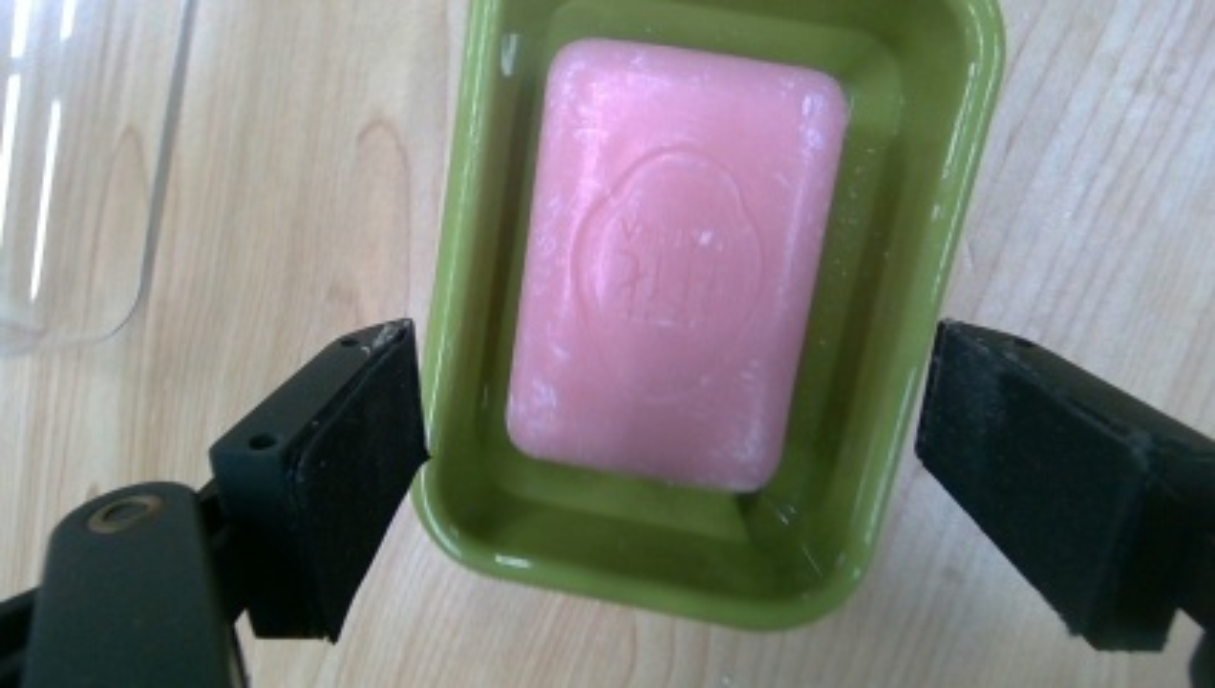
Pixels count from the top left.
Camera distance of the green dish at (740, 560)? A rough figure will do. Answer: 13 centimetres
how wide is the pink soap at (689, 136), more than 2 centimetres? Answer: Yes
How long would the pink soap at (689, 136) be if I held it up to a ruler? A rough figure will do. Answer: 7 centimetres
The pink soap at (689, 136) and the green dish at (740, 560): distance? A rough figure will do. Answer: 8 centimetres
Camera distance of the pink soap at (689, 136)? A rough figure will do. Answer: 10 centimetres
